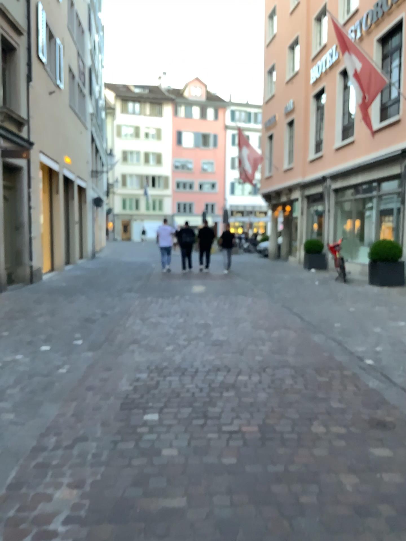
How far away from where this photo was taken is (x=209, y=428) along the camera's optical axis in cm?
295

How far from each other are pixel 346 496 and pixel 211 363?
7.56 ft

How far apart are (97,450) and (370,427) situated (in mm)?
1739

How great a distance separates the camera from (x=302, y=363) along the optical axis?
4441 mm

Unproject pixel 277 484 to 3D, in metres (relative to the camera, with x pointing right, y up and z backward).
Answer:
(0.38, -1.11, -2.30)

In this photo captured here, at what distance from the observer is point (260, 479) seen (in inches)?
92.2

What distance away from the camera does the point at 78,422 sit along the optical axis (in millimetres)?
3098

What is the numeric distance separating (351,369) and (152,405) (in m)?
1.98

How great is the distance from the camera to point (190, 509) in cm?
209

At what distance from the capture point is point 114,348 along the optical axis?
4969mm

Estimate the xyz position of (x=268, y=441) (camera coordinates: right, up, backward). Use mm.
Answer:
(403, -1076, -2768)

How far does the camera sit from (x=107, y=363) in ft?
14.6

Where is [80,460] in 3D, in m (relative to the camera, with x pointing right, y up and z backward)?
(-0.69, -1.10, -2.57)

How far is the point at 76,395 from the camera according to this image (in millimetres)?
3623

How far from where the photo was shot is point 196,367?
168 inches
